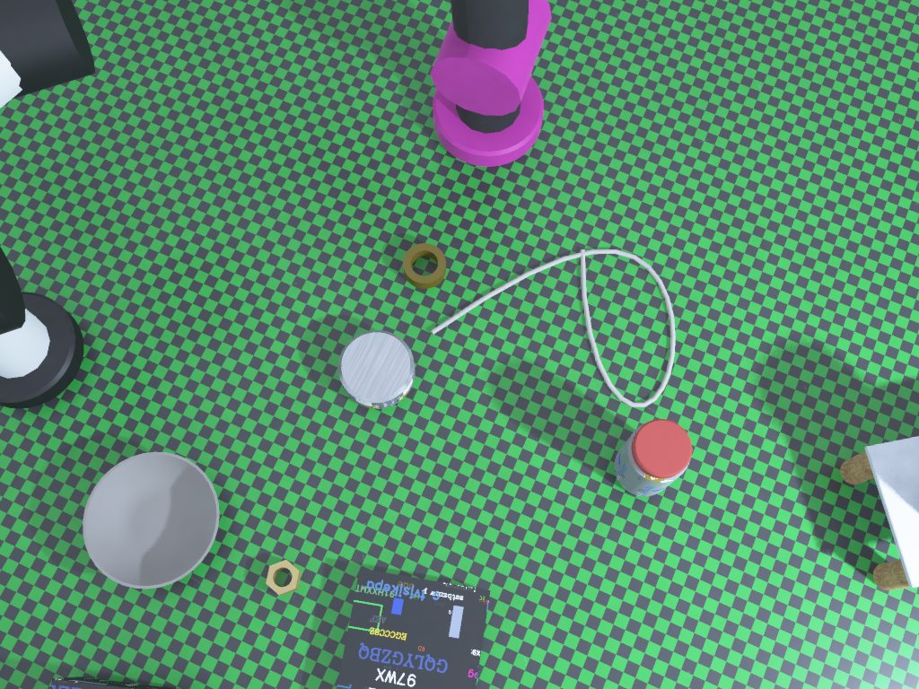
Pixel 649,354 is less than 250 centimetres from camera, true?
Yes

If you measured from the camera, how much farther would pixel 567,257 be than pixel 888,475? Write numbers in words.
Sixteen centimetres

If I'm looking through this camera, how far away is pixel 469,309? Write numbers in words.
One hundred fifteen centimetres

